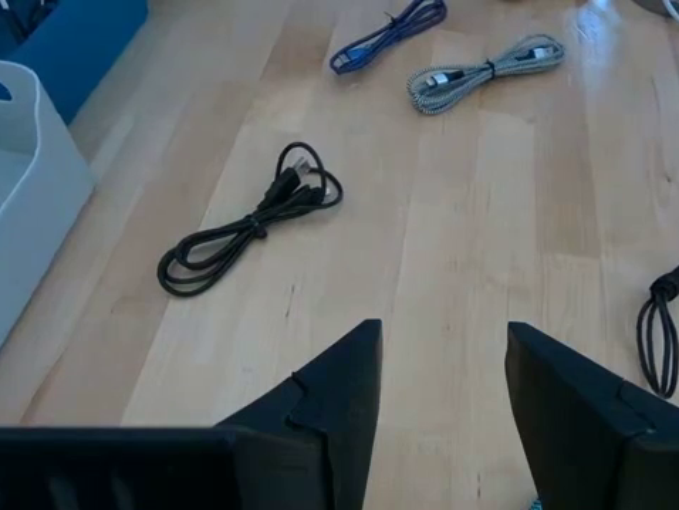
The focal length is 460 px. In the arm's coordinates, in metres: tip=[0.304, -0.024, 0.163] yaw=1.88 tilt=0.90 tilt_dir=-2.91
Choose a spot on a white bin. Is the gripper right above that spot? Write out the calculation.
White bin: at (7, 144)
Going straight down, the gripper lands at: (386, 455)
Gap right in the picture ≈ -0.272 m
Gap up in the picture ≈ 0.196 m
Picture right, in the arm's axes = (cos(yaw), sin(yaw)) = (cos(1.88), sin(1.88)) = (-0.304, 0.953)
Picture up, in the arm's axes = (-sin(yaw), cos(yaw)) = (-0.953, -0.304)
Move = gap right * picture right + gap up * picture up = -0.272 * (-0.304, 0.953) + 0.196 * (-0.953, -0.304) = (-0.104, -0.319) m
Goal = tip + move = (0.304, -0.024) + (-0.104, -0.319) = (0.200, -0.343) m
Distance to move = sqrt((-0.104)^2 + (-0.319)^2) = 0.336 m
Lined up (within 0.02 m)? 0.336 >= 0.02, so no
